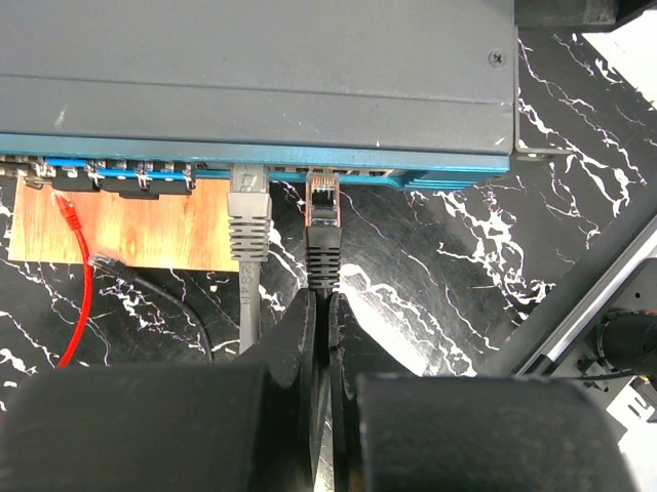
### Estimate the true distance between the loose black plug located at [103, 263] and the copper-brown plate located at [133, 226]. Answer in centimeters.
4.6 centimeters

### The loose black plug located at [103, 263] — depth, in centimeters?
37.0 centimeters

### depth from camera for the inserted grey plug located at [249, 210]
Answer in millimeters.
128 millimeters

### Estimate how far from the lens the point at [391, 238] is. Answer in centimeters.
42.5 centimeters

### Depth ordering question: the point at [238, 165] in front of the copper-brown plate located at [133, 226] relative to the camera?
yes

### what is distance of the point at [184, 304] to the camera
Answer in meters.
0.399 meters

